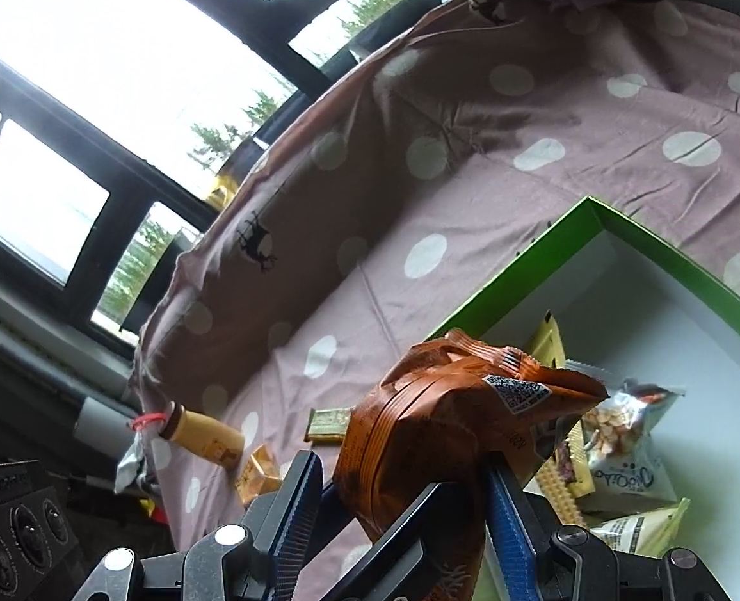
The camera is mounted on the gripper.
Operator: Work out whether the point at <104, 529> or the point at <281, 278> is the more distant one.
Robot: point at <104, 529>
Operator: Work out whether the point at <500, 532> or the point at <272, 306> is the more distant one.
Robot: point at <272, 306>
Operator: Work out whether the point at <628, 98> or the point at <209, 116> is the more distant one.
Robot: point at <209, 116>
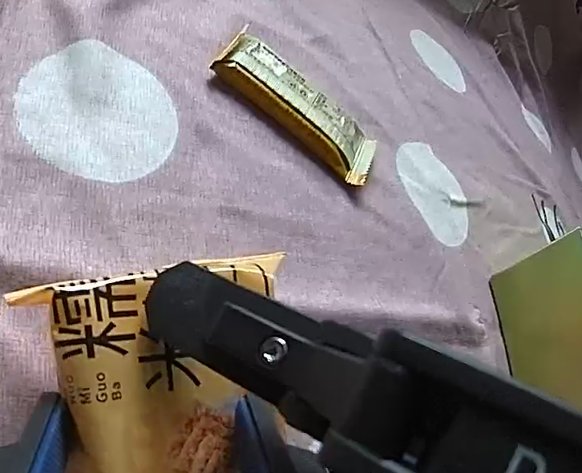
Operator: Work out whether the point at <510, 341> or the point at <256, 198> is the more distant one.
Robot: point at <510, 341>
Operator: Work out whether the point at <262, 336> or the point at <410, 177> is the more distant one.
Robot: point at <410, 177>
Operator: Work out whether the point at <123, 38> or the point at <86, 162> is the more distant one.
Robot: point at <123, 38>
